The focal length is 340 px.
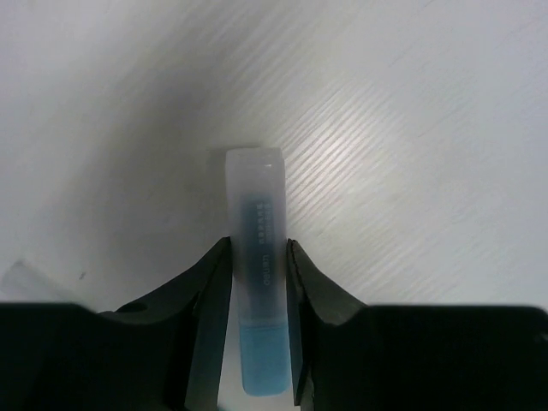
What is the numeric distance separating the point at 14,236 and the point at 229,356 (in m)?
0.120

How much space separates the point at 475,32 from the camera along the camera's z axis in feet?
0.492

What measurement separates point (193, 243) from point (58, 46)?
102mm

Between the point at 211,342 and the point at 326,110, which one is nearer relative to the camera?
the point at 211,342

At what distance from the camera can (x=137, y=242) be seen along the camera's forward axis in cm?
16.0

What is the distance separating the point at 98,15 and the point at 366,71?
11.7 centimetres

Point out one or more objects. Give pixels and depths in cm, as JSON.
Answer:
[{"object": "white worktop", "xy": [410, 128], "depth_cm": 15.7}, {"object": "light-blue highlighter", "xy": [259, 282], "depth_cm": 14.1}]

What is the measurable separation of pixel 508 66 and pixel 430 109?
41 millimetres

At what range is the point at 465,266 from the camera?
0.574ft

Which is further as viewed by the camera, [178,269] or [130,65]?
[178,269]

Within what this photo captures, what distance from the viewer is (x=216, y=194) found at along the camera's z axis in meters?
0.158

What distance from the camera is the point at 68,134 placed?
147mm

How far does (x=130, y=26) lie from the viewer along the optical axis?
14.0 cm

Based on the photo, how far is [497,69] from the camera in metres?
0.154

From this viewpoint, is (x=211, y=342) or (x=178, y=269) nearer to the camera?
(x=211, y=342)

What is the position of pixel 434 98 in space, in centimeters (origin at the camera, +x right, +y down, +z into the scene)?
(7.5, -5.2, 15.5)

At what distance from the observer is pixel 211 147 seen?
15.3 centimetres

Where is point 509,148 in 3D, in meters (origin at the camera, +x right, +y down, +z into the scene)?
(0.115, -0.030, 0.163)
